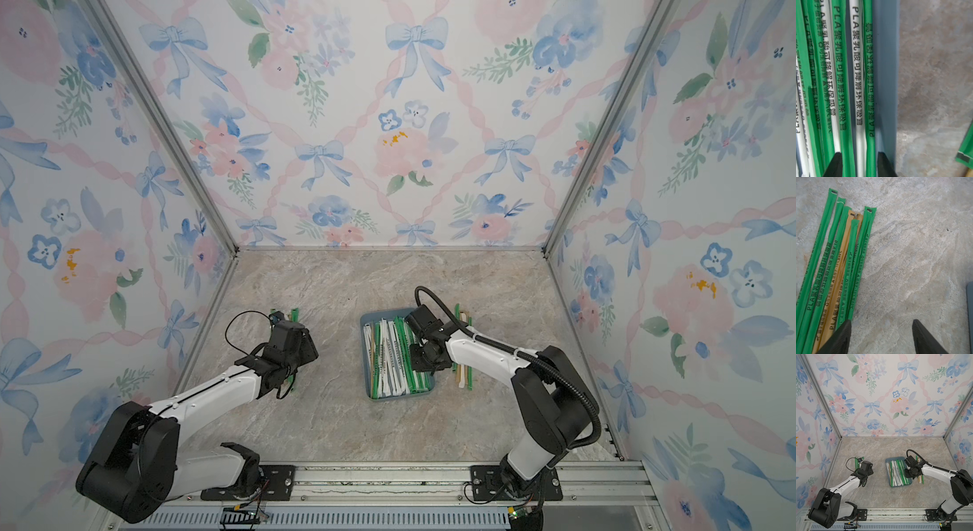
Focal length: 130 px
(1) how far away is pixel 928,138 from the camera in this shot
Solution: Roughly 130mm
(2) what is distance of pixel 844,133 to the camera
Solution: Roughly 119mm
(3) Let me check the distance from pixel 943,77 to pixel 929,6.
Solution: Roughly 54mm
